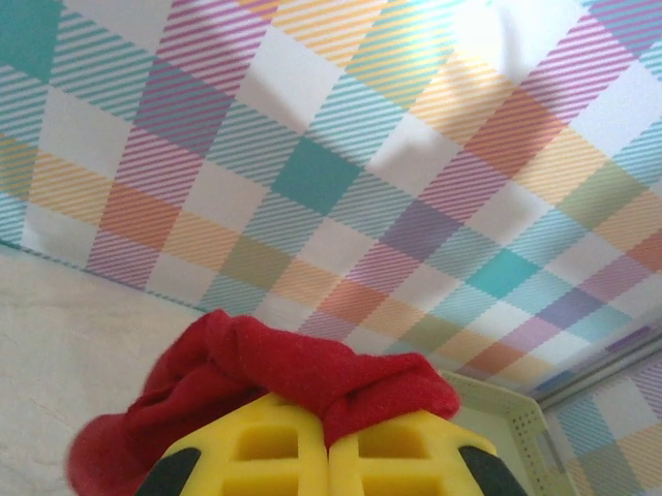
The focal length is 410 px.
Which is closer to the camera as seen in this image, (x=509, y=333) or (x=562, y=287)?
(x=562, y=287)

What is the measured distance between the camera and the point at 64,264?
588 mm

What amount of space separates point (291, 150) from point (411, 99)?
15.0 centimetres

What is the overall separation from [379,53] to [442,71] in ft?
0.237

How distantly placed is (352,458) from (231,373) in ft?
0.146

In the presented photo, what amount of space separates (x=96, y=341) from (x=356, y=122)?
17.14 inches

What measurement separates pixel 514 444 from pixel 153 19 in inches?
38.22

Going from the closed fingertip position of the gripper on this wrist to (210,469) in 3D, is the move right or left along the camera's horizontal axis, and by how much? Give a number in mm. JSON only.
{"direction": "left", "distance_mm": 17}

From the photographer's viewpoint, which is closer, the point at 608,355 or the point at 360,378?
the point at 360,378

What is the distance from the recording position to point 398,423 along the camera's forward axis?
7.1 cm

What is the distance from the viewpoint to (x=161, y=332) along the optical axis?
592mm

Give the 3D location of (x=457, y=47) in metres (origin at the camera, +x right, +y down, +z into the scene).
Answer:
(0.137, -0.210, 0.418)

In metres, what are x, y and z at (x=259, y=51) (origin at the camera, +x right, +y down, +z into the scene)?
(-0.068, -0.204, 0.415)

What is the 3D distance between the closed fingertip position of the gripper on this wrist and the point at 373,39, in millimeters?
407

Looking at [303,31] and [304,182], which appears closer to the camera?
[303,31]

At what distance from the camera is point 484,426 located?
83.9 cm

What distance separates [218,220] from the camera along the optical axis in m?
0.556

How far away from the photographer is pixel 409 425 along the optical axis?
0.070m

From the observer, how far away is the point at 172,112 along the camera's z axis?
454 mm

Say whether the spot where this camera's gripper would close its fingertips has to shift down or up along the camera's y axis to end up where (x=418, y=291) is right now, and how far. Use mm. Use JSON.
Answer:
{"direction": "down", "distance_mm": 35}

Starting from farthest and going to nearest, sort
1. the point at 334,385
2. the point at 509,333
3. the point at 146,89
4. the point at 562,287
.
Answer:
1. the point at 509,333
2. the point at 562,287
3. the point at 146,89
4. the point at 334,385

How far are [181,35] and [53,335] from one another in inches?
15.48

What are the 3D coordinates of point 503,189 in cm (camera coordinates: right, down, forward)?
(23.7, -8.0, 53.8)

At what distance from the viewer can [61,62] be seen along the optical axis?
415 millimetres

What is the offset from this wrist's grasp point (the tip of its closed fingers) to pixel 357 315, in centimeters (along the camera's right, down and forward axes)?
(5.5, 7.9, 60.7)

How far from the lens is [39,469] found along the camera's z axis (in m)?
0.415

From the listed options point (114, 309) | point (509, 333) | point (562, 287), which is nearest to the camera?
point (114, 309)
